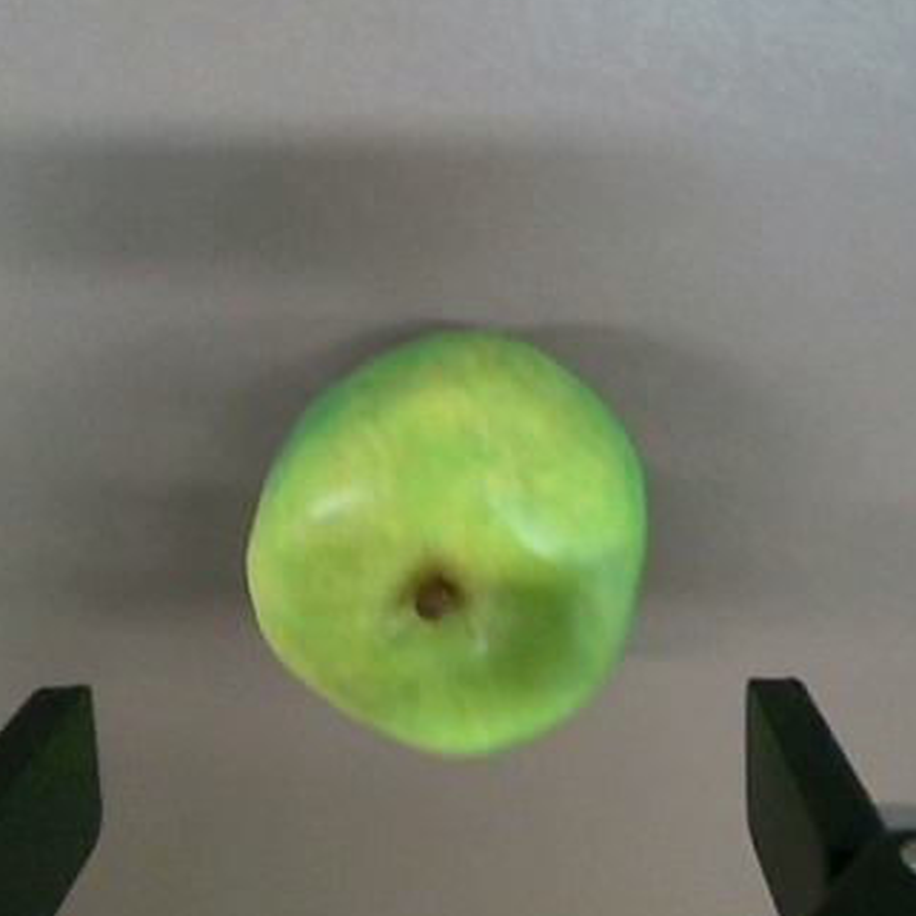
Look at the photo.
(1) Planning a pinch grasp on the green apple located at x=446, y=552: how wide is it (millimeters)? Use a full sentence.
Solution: The green apple located at x=446, y=552 is approximately 72 mm in width.
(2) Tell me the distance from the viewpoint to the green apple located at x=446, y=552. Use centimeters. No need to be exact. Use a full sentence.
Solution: In this image, the depth of the green apple located at x=446, y=552 is roughly 19 cm.
